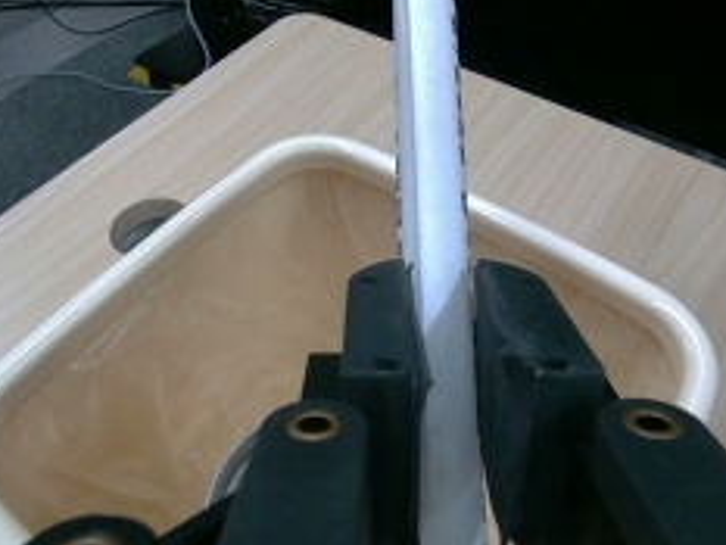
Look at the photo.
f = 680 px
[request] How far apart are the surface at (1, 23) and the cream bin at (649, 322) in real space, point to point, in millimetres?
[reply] Around 1958 mm.
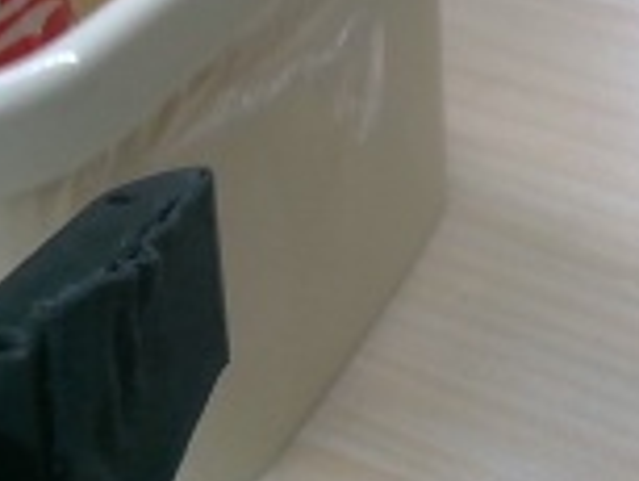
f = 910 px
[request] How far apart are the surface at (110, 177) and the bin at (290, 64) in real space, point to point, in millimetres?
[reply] Around 46 mm.
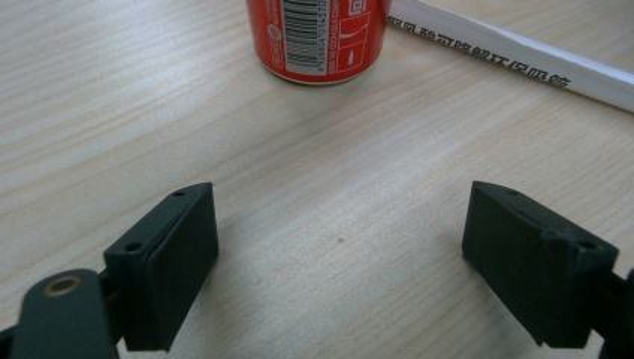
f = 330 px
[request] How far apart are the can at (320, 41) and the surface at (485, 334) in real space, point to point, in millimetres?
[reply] Around 106 mm.
